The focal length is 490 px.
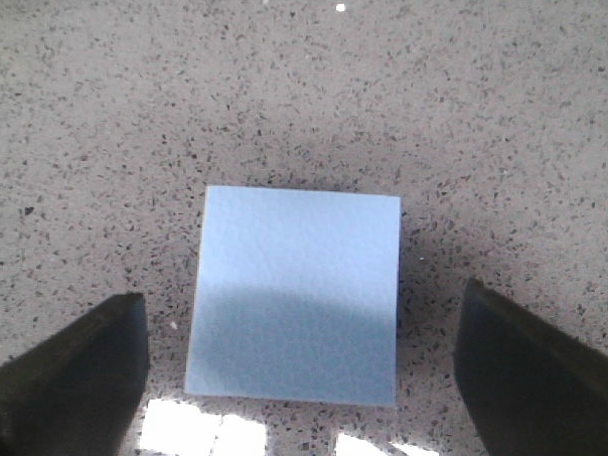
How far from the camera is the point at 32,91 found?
22.1 cm

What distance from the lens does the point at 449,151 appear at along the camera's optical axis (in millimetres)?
217

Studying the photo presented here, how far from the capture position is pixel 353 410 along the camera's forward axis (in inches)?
7.79

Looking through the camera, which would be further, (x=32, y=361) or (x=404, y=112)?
(x=404, y=112)

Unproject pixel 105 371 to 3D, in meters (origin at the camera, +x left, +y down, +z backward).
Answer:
(0.034, 0.025, -0.086)

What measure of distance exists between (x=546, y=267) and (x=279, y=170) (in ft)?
0.391

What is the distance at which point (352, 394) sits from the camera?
140mm

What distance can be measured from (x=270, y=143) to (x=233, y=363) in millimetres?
108

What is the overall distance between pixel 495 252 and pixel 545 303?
28 millimetres

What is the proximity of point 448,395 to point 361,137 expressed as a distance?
11.2 centimetres

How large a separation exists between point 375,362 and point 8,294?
155 mm

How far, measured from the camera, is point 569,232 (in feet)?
0.692

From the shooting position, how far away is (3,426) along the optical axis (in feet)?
0.203

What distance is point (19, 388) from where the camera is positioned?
6.6 centimetres

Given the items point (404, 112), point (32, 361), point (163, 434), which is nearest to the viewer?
point (32, 361)

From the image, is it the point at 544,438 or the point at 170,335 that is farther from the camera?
the point at 170,335

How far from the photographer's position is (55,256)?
0.208 metres

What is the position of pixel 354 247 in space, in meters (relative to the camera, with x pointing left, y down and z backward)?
(-0.015, 0.006, -0.148)

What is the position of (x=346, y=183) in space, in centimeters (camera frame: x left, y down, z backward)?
(-1.9, -1.9, -21.4)

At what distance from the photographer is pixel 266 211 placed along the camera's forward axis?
0.149 metres

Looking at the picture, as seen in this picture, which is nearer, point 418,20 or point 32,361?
point 32,361

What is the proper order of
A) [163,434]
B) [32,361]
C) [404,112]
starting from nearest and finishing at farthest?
1. [32,361]
2. [163,434]
3. [404,112]

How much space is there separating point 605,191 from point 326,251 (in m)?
0.142
